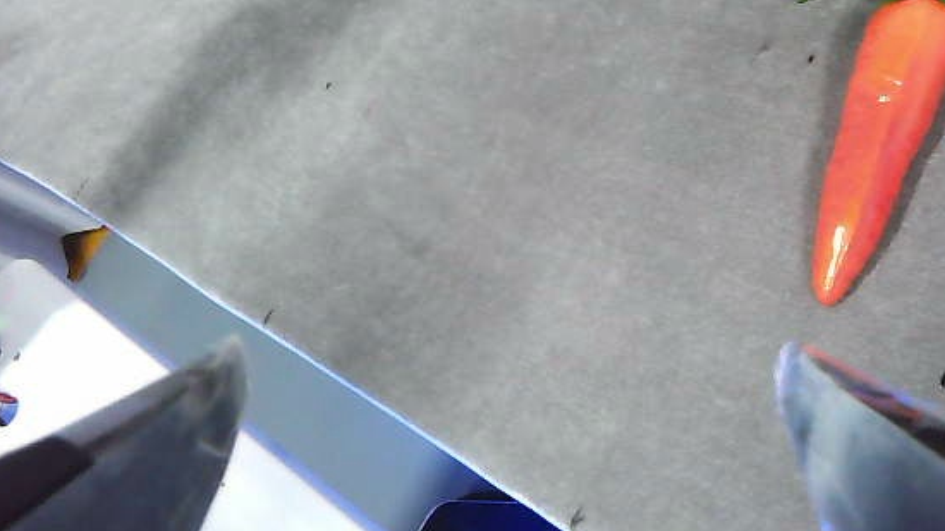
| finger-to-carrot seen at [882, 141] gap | 255 mm |
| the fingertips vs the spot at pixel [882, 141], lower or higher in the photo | lower |
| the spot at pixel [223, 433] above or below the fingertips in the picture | below |
